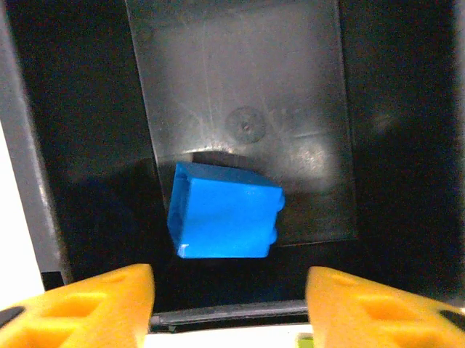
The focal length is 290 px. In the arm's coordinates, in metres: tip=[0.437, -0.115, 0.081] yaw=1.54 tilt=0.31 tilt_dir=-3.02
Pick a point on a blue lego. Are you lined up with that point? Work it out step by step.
Blue lego: at (224, 210)
Where the gripper would land: (232, 255)
Error right in the picture ~ -0.003 m
Error up in the picture ~ 0.019 m
Picture right, in the arm's axes = (cos(yaw), sin(yaw)) = (cos(1.54), sin(1.54)) = (0.031, 1.000)
Picture up, in the arm's axes = (-sin(yaw), cos(yaw)) = (-1.000, 0.031)
Move = error right * picture right + error up * picture up = -0.003 * (0.031, 1.000) + 0.019 * (-1.000, 0.031) = (-0.019, -0.002) m
New position = tip + move = (0.437, -0.115) + (-0.019, -0.002) = (0.418, -0.117) m
Distance to move = sqrt((-0.019)**2 + (-0.002)**2) = 0.019 m
Lined up (within 0.02 m)? 0.019 < 0.02, so yes
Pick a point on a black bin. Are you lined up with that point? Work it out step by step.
Black bin: at (247, 95)
Where the gripper would land: (232, 255)
Error right in the picture ~ 0.006 m
Error up in the picture ~ 0.066 m
Picture right, in the arm's axes = (cos(yaw), sin(yaw)) = (cos(1.54), sin(1.54)) = (0.031, 1.000)
Picture up, in the arm's axes = (-sin(yaw), cos(yaw)) = (-1.000, 0.031)
Move = error right * picture right + error up * picture up = 0.006 * (0.031, 1.000) + 0.066 * (-1.000, 0.031) = (-0.066, 0.008) m
New position = tip + move = (0.437, -0.115) + (-0.066, 0.008) = (0.371, -0.107) m
Distance to move = sqrt((-0.066)**2 + 0.008**2) = 0.066 m
Lined up (within 0.02 m)? 0.066 >= 0.02, so no
